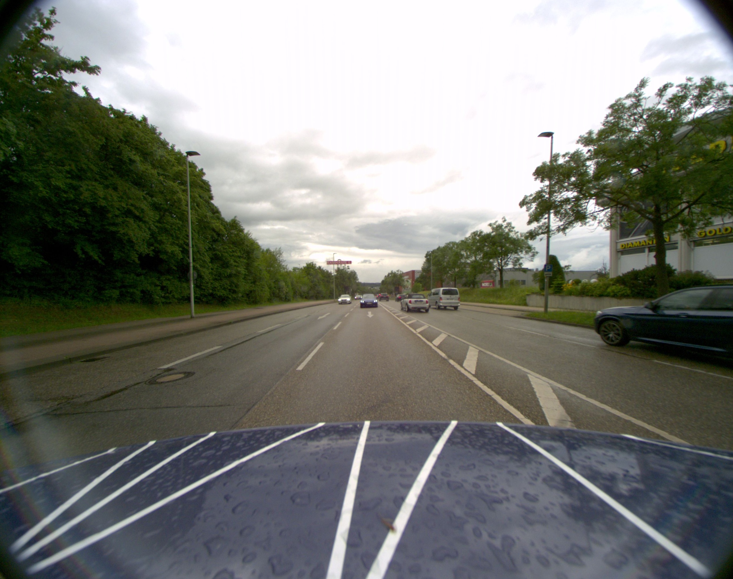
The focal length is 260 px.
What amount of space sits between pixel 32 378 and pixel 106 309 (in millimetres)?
12839

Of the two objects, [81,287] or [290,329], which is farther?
[81,287]

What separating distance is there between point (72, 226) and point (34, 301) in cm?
498

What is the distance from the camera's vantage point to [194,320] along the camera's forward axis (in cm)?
1580

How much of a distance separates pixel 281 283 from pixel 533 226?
36663 millimetres

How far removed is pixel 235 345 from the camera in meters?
8.88

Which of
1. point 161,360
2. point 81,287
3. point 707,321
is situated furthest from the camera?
point 81,287

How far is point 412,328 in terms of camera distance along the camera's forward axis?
11.3 m

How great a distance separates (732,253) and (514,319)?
14477 mm

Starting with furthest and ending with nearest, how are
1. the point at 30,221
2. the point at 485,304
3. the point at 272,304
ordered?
the point at 272,304 > the point at 485,304 > the point at 30,221

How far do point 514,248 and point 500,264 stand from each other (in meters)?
4.03

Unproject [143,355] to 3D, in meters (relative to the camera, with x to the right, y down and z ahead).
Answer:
(-6.73, 1.90, 7.72)

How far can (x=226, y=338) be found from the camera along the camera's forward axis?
34.1 ft

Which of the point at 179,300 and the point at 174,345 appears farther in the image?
the point at 179,300

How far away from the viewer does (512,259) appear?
37.3 m

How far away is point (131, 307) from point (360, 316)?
1537cm

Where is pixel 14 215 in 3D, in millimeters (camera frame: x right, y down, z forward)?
(-15582, -3383, 11347)

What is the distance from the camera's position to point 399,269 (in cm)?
7932

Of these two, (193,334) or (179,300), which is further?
(179,300)

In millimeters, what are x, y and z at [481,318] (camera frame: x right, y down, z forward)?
(6779, 1560, 15418)

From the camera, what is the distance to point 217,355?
7588 mm

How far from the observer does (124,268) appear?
1695cm

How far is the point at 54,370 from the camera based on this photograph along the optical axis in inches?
248
